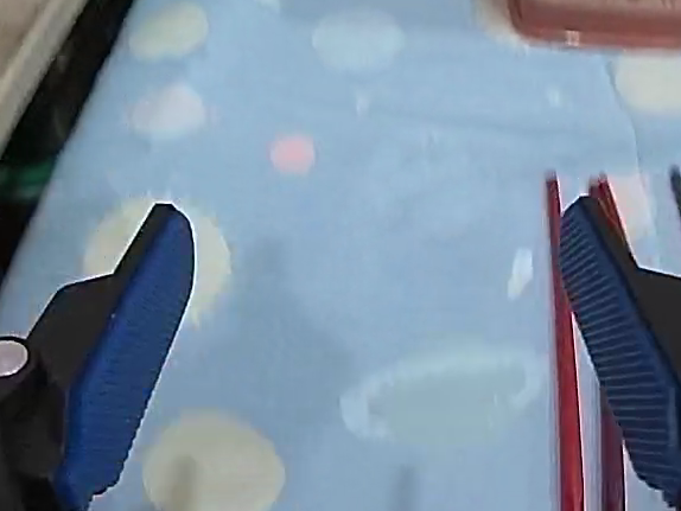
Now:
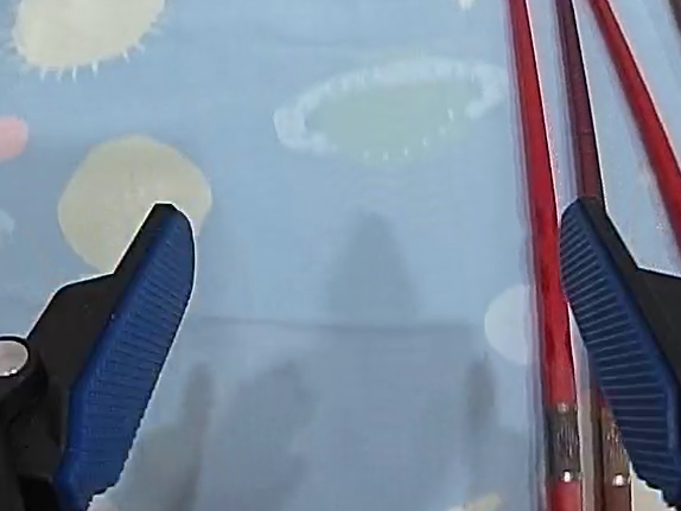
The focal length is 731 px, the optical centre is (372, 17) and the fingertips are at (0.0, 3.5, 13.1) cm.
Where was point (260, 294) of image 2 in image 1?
out of view
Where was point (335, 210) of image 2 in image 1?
[392, 493]
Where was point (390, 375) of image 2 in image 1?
out of view
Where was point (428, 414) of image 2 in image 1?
out of view
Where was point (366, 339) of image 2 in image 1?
out of view
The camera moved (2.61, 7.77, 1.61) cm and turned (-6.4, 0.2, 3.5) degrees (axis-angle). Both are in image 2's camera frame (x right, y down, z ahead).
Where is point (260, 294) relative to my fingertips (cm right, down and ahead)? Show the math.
In image 1: out of view, so can't triangulate
Estimated depth ≈ 18.7 cm
Right of the camera ≈ -3.1 cm
Down from the camera ≈ 7.5 cm
From the fingertips = (right, down, depth) − fingertips = (-3.1, 7.5, 18.7) − (0.0, 3.5, 13.1) = (-3.1, 4.0, 5.6) cm
Is that point where the fingertips would close? no
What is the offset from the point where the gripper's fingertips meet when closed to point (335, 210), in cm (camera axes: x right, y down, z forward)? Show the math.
In image 1: (392, 493)
Lens distortion: too large to triangulate
Estimated depth ≈ 20.6 cm
Right of the camera ≈ -1.1 cm
Down from the camera ≈ 5.6 cm
From the fingertips = (right, down, depth) − fingertips = (-1.1, 5.6, 20.6) − (0.0, 3.5, 13.1) = (-1.1, 2.1, 7.5) cm
Is that point where the fingertips would close? no
